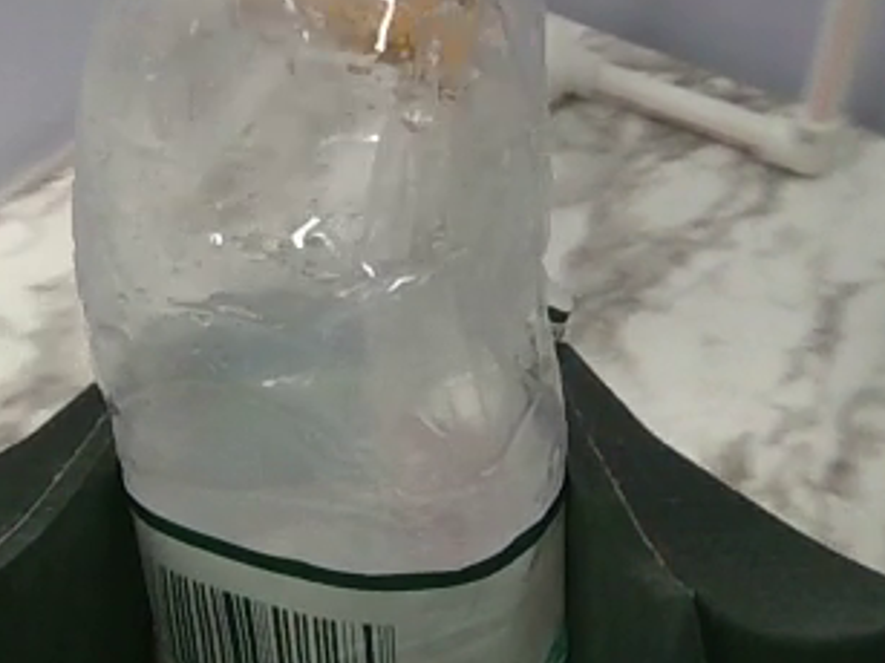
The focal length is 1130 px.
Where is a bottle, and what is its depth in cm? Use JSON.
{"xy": [312, 214], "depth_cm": 9.4}
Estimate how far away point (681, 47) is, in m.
0.935
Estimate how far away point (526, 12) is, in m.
0.103
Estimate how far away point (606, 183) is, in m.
0.783
